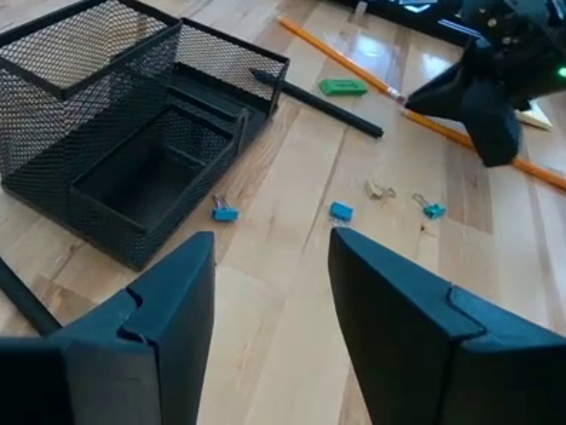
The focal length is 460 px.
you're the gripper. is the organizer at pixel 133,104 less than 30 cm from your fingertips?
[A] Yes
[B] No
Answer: [A] Yes
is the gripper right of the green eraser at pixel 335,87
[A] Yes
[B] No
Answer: [B] No
